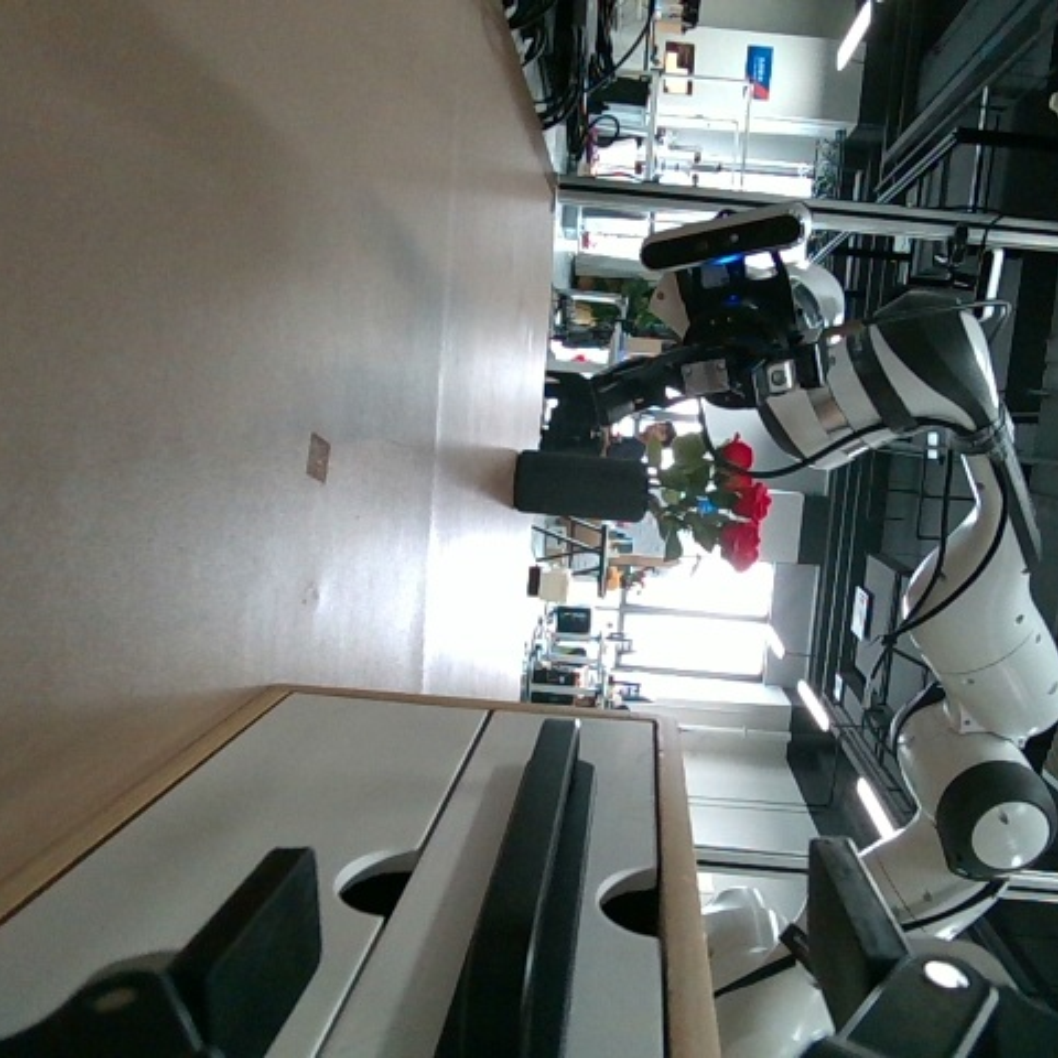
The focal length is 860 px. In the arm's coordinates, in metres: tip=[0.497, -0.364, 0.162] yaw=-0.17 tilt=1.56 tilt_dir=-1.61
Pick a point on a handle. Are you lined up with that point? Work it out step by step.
Handle: at (541, 871)
Where the gripper would land if lowered straight down: left of the picture
Gap right in the picture ≈ -0.022 m, ignoring height (the point only appears right of the landing spot because of the viewpoint)
Gap up in the picture ≈ -0.059 m
Picture right, in the arm's axes = (cos(yaw), sin(yaw)) = (cos(-0.17), sin(-0.17)) = (0.986, -0.169)
Picture up, in the arm's axes = (-sin(yaw), cos(yaw)) = (0.169, 0.986)
Move = gap right * picture right + gap up * picture up = -0.022 * (0.986, -0.169) + (-0.059) * (0.169, 0.986) = (-0.032, -0.054) m
Goal = tip + move = (0.497, -0.364) + (-0.032, -0.054) = (0.465, -0.418) m
Length of the move = sqrt((-0.032)^2 + (-0.054)^2) = 0.063 m
Lined up (within 0.02 m)? 0.063 >= 0.02, so no
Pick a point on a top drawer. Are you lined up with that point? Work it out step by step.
Top drawer: at (620, 805)
Where the gripper would land if lowered straight down: left of the picture
Gap right in the picture ≈ -0.034 m, ignoring height (the point only appears right of the landing spot because of the viewpoint)
Gap up in the picture ≈ -0.171 m
Picture right, in the arm's axes = (cos(yaw), sin(yaw)) = (cos(-0.17), sin(-0.17)) = (0.986, -0.169)
Picture up, in the arm's axes = (-sin(yaw), cos(yaw)) = (0.169, 0.986)
Move = gap right * picture right + gap up * picture up = -0.034 * (0.986, -0.169) + (-0.171) * (0.169, 0.986) = (-0.062, -0.163) m
Goal = tip + move = (0.497, -0.364) + (-0.062, -0.163) = (0.435, -0.527) m
Length of the move = sqrt((-0.062)^2 + (-0.163)^2) = 0.174 m
Lined up (within 0.02 m)? 0.174 >= 0.02, so no
